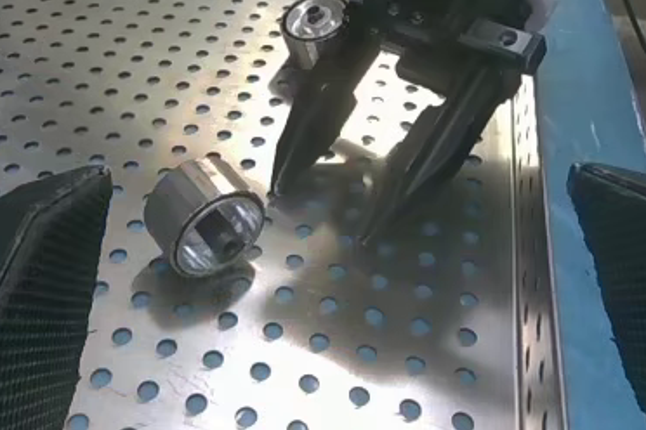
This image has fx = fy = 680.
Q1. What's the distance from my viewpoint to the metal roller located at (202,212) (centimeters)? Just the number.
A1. 21.4

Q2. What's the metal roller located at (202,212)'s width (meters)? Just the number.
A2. 0.036

